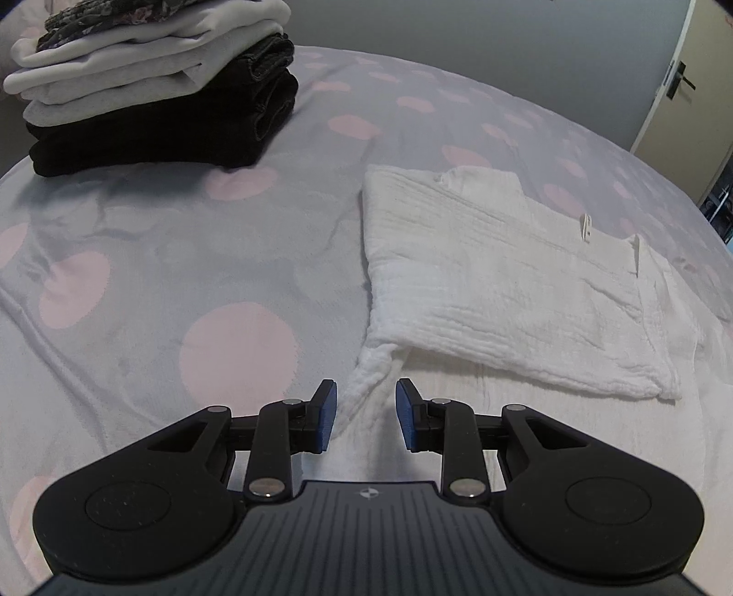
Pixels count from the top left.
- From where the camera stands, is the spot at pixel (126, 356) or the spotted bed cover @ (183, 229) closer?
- The spot at pixel (126, 356)
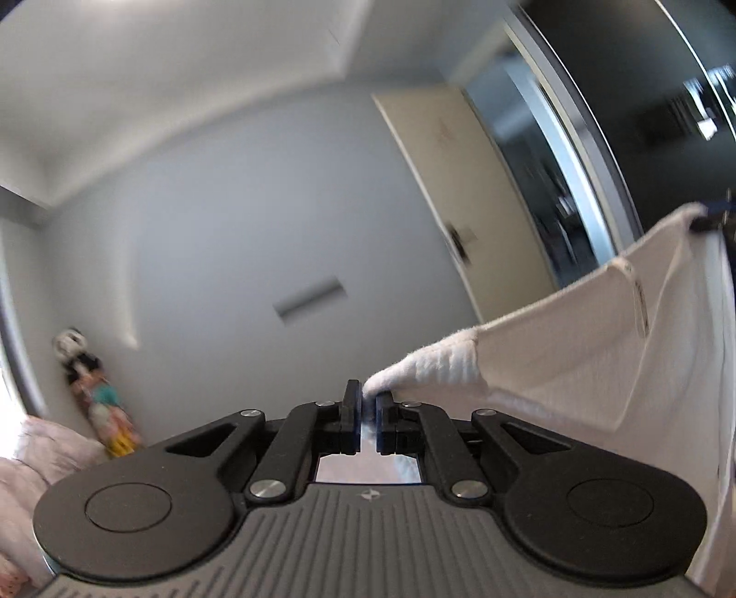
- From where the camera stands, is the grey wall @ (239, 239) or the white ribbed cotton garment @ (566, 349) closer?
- The white ribbed cotton garment
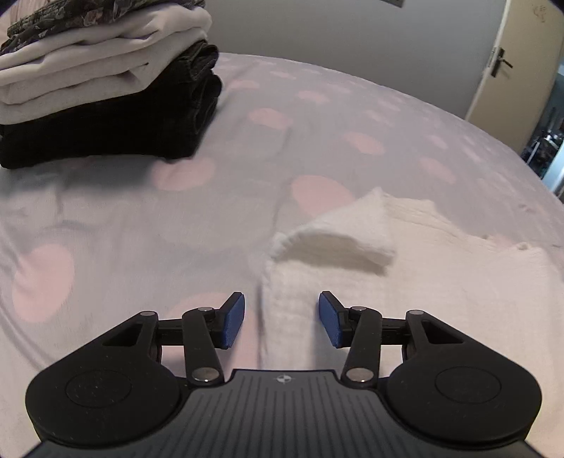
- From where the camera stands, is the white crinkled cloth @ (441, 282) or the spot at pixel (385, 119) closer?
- The white crinkled cloth @ (441, 282)
